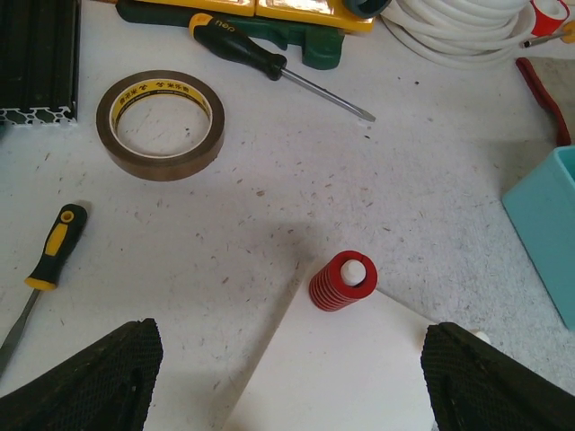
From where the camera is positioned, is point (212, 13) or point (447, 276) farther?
point (212, 13)

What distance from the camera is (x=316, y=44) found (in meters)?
0.341

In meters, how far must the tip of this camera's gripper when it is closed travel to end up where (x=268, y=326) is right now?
0.160

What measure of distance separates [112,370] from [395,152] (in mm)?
309

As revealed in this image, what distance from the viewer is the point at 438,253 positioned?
29.7 cm

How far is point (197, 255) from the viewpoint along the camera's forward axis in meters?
0.261

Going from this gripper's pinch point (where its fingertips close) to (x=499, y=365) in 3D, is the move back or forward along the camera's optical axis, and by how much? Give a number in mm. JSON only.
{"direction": "back", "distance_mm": 30}

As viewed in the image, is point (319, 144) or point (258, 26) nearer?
point (319, 144)

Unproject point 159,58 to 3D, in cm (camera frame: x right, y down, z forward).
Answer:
(-12.7, -15.3, 32.9)

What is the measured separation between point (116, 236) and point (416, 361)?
0.239 meters

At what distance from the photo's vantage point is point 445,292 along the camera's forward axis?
0.929 feet

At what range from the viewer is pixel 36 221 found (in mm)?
251

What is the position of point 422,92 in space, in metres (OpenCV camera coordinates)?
(0.138, -0.135, 0.372)

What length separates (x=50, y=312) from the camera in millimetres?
229

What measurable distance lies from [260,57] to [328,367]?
274 mm

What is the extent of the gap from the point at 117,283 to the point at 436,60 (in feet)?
1.289

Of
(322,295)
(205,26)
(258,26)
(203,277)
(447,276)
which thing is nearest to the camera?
(322,295)

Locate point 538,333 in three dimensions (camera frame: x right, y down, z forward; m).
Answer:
(0.200, 0.093, 0.282)

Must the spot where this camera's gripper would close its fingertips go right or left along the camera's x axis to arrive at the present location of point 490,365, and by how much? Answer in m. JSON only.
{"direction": "right", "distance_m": 0.037}

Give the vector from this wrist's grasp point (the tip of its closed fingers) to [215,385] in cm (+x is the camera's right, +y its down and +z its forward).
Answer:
(-5.2, 7.5, 13.3)

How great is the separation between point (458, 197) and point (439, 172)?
0.029 metres

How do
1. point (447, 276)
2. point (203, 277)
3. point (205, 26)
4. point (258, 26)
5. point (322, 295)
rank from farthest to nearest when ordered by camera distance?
point (258, 26) > point (205, 26) > point (447, 276) > point (203, 277) > point (322, 295)

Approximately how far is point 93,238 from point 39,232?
38 mm

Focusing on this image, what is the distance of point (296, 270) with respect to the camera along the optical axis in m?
0.269

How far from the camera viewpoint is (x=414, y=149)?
0.338 metres

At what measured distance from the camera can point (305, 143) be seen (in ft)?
1.048

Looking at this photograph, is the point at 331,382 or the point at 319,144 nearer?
the point at 331,382
